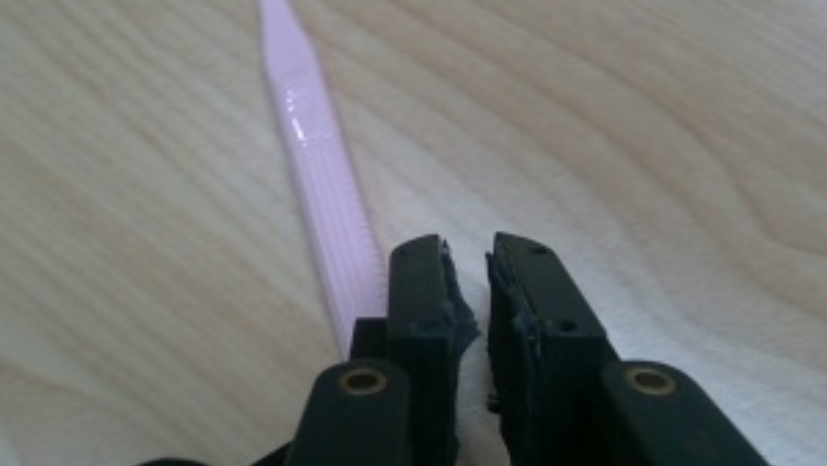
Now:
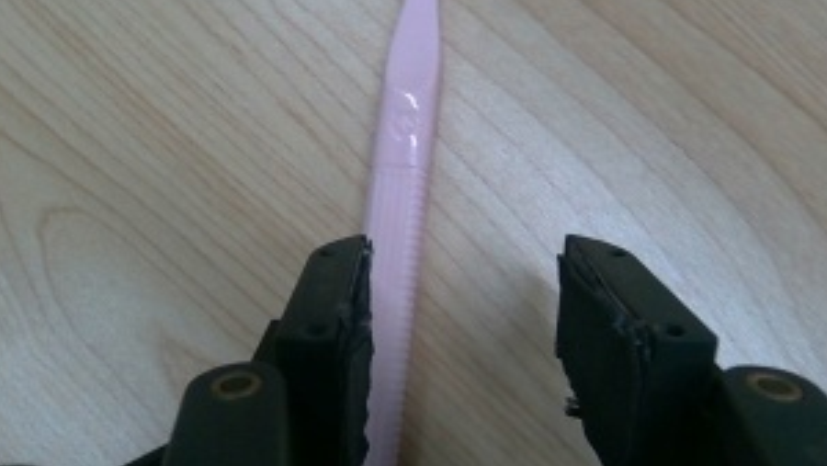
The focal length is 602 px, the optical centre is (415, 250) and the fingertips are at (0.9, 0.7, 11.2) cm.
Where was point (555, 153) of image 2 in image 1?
[398, 145]
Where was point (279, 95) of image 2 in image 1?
[132, 120]
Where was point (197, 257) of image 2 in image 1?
[39, 276]
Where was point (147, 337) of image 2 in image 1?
out of view
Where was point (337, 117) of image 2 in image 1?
[186, 133]
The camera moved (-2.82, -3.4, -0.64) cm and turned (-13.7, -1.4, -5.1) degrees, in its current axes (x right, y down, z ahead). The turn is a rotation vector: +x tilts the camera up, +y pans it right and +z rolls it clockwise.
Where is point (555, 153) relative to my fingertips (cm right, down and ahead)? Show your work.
Same point in image 1: (398, 145)
Lens distortion: small
Without the rotation = (398, 145) rotated by (13.7, 1.4, 5.1) degrees = (429, -13)
Disparity in y = -13 - 153 = -166 px
Pixels from centre = -13 - 250 = -263 px
Depth = (focal length * move down - pixels from centre * move ahead) / disparity = (602 * (-3.4) - (-263) * (-0.64)) / (-166) = (-2046.8 - 168.32) / (-166) = -2215.12 / (-166) = 13.3 cm
Right of the camera = (x - centre x) * depth / focal length = (555 - 415) * 13.3 / 602 = 3.1 cm
Down from the camera = (y - centre y) * depth / focal length = (153 - 250) * 13.3 / 602 = -2.1 cm
From the fingertips = (right, down, depth) - fingertips = (3.1, -2.1, 13.3) - (0.9, 0.7, 11.2) = (2.2, -2.8, 2.1) cm
Is that point where the fingertips would close? no
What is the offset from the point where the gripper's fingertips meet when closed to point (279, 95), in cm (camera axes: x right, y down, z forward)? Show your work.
Same point in image 1: (132, 120)
Lens distortion: small
Without the rotation = (132, 120) rotated by (13.7, 1.4, 5.1) degrees = (145, -67)
Disparity in y = -67 - 95 = -162 px
Pixels from centre = -67 - 250 = -317 px
Depth = (focal length * move down - pixels from centre * move ahead) / disparity = (602 * (-3.4) - (-317) * (-0.64)) / (-162) = (-2046.8 - 202.88) / (-162) = -2249.68 / (-162) = 13.9 cm
Right of the camera = (x - centre x) * depth / focal length = (279 - 415) * 13.9 / 602 = -3.1 cm
Down from the camera = (y - centre y) * depth / focal length = (95 - 250) * 13.9 / 602 = -3.6 cm
From the fingertips = (right, down, depth) - fingertips = (-3.1, -3.6, 13.9) - (0.9, 0.7, 11.2) = (-4.0, -4.3, 2.7) cm
Is that point where the fingertips would close? no
